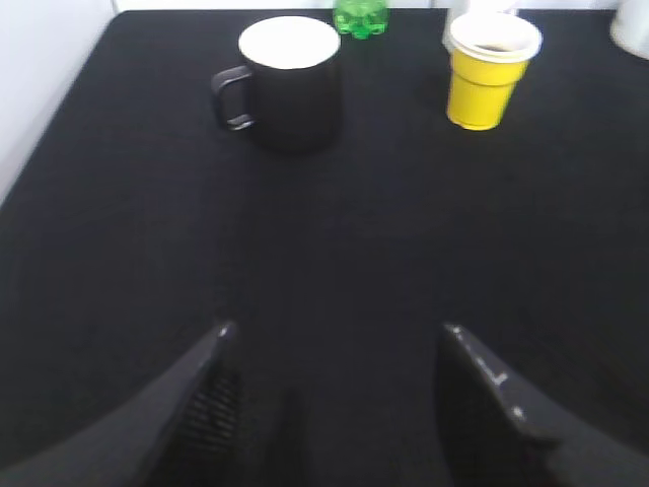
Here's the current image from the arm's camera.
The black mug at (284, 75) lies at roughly 375 millimeters from the camera.
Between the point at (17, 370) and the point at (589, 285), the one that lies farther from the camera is the point at (589, 285).
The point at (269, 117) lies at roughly 402 millimeters from the camera.
